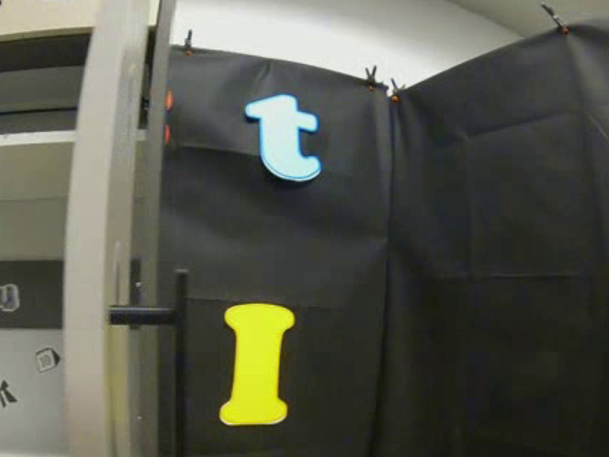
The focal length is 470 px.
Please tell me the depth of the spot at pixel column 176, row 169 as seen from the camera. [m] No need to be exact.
1.04 m
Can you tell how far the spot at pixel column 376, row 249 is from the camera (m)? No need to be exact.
1.20 m
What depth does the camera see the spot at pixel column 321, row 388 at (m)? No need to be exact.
1.06 m
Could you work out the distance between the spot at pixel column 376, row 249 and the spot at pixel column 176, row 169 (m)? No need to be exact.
0.56 m
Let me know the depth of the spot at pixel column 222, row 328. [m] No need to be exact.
1.00 m
